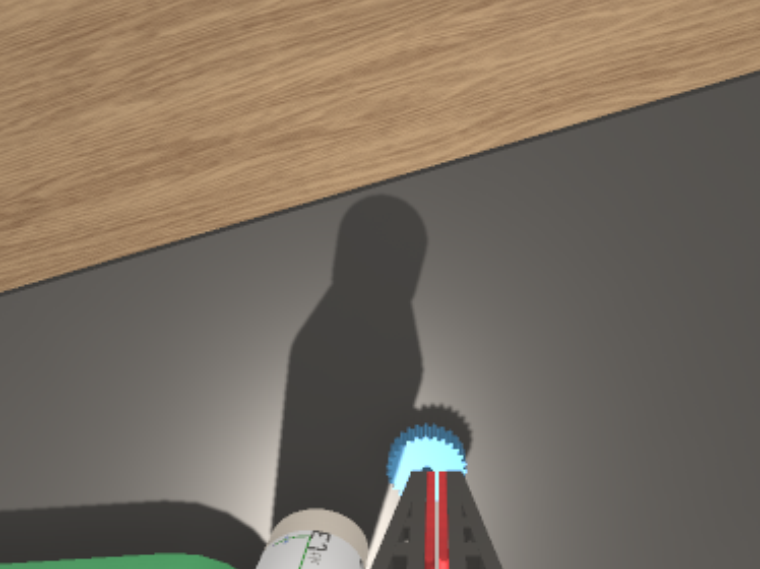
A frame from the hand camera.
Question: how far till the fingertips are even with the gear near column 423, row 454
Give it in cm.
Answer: 8.6

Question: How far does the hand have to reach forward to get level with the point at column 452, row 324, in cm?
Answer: 9.9

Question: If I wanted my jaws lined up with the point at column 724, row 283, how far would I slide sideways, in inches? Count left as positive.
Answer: -5.1

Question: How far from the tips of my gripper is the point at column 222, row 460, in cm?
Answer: 15.6

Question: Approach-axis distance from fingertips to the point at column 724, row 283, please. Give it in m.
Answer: 0.101

